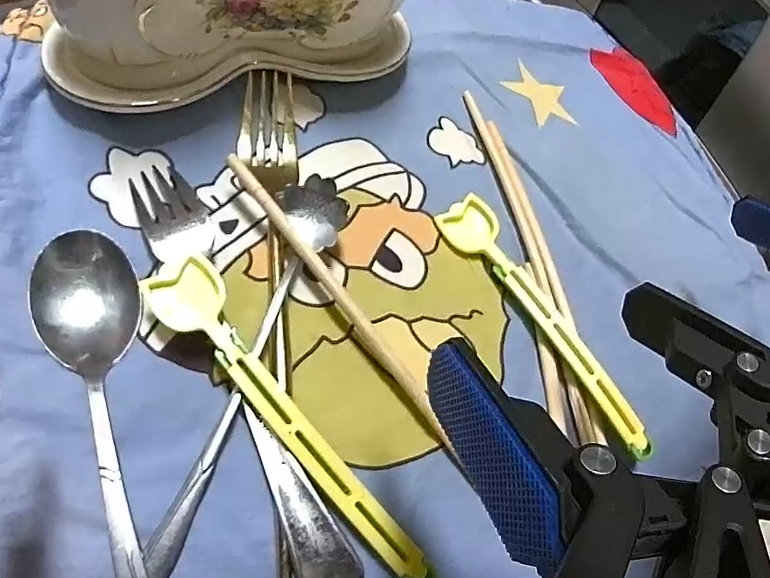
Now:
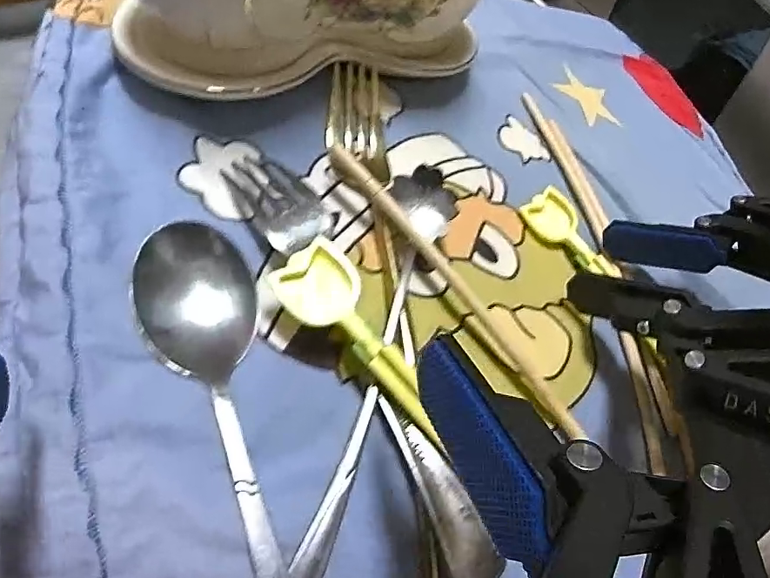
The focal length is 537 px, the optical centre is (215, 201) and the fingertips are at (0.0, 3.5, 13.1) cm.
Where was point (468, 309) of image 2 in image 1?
[351, 320]
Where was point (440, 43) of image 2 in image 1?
[361, 47]
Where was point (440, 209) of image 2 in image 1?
[331, 219]
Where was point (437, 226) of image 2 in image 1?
[324, 237]
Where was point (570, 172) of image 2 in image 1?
[504, 177]
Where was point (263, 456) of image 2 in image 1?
[130, 447]
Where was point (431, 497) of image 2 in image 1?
[285, 502]
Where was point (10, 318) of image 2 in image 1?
out of view
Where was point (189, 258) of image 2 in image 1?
[74, 265]
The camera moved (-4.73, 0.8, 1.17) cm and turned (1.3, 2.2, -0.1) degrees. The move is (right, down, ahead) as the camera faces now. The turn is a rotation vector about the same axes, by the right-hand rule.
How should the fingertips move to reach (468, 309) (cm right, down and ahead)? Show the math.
Same point in image 1: (351, 320)
Lens distortion: too large to triangulate
Depth ≈ 17.8 cm
Right of the camera ≈ 9.2 cm
Down from the camera ≈ 4.0 cm
Offset = (right, down, depth) − fingertips = (9.2, 4.0, 17.8) − (0.0, 3.5, 13.1) = (9.2, 0.5, 4.7) cm
Between the fingers? no
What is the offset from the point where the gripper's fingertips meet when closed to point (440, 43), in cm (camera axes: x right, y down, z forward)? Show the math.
Same point in image 1: (361, 47)
Lens distortion: too large to triangulate
Depth ≈ 23.3 cm
Right of the camera ≈ 10.8 cm
Down from the camera ≈ -7.6 cm
Offset = (right, down, depth) − fingertips = (10.8, -7.6, 23.3) − (0.0, 3.5, 13.1) = (10.8, -11.1, 10.2) cm
Between the fingers? no
